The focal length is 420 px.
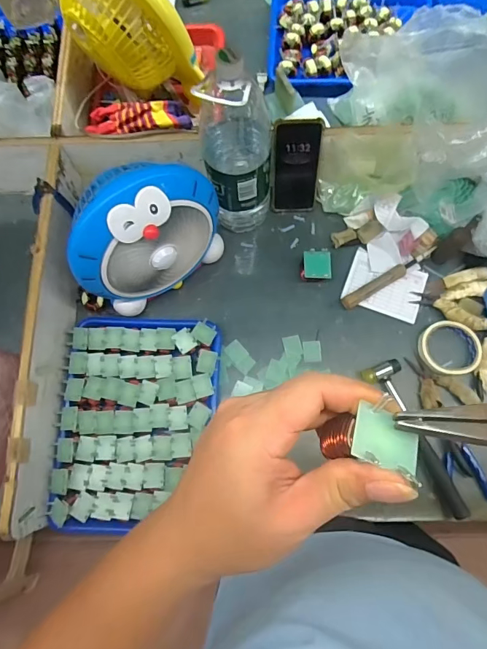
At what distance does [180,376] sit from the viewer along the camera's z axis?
666mm

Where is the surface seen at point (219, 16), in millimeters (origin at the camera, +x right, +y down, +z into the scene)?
(-53, -689, 931)

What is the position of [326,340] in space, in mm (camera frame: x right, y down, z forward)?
(144, 27, 723)

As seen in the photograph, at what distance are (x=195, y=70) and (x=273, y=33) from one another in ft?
0.851

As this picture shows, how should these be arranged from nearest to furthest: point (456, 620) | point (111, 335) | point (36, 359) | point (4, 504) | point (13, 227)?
point (456, 620) → point (4, 504) → point (36, 359) → point (111, 335) → point (13, 227)

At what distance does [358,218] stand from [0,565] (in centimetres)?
127.0

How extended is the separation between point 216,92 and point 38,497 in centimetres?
60.5

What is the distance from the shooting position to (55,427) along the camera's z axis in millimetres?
656

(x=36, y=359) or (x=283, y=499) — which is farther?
(x=36, y=359)

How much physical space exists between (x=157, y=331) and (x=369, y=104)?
523 mm

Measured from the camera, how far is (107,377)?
26.52 inches

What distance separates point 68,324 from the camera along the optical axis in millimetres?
712

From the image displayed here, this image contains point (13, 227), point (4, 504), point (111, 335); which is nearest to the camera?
point (4, 504)

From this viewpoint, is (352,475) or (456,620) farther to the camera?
(456,620)

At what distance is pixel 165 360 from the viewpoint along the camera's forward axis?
67.5 cm

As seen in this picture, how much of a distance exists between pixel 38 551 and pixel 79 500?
86.4 centimetres

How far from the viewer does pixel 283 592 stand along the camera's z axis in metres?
0.312

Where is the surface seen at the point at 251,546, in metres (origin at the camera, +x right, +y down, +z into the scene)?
(0.004, 0.109, 0.205)

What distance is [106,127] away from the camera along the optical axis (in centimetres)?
73.8

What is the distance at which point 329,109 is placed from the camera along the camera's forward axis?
2.808 ft

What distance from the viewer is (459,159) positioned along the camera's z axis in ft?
1.892

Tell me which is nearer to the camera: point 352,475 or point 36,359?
point 352,475

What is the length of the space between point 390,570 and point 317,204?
0.620 metres
